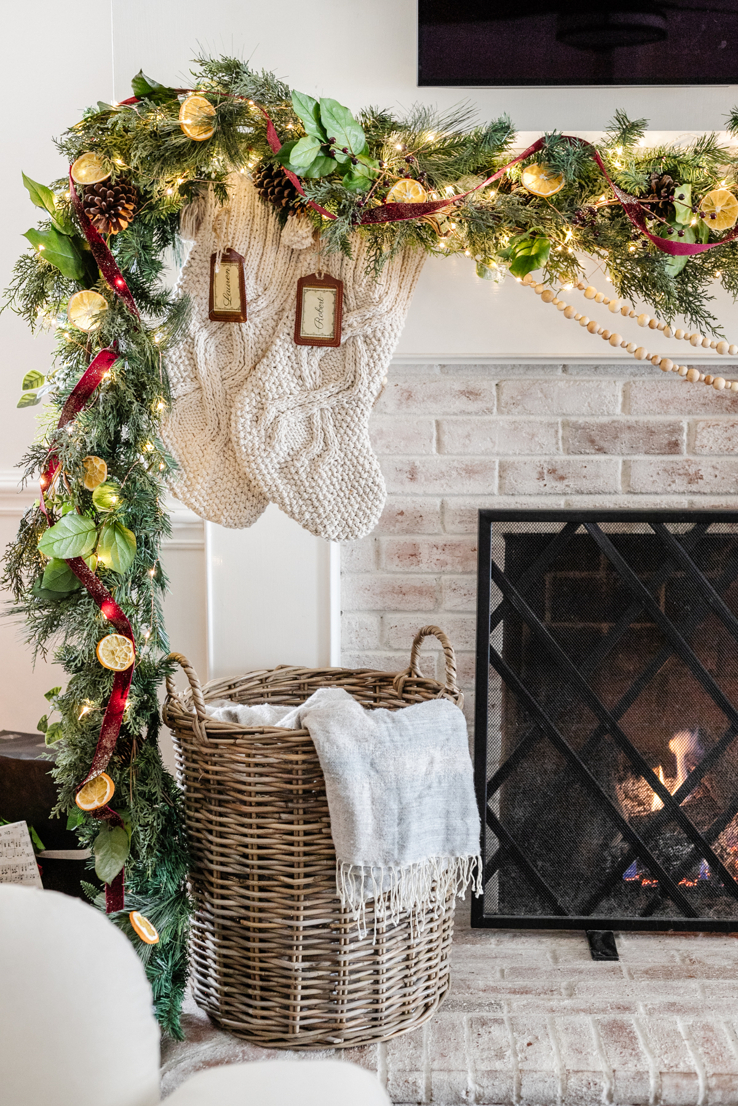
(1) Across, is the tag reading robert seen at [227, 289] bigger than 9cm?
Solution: no
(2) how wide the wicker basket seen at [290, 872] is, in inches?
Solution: around 16.1in
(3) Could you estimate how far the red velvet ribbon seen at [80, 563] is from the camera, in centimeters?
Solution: around 163.5cm
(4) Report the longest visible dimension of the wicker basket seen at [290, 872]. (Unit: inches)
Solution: around 23.7in
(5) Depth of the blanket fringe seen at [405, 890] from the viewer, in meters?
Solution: around 1.727m
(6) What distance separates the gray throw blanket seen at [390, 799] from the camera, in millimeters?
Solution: around 1704mm
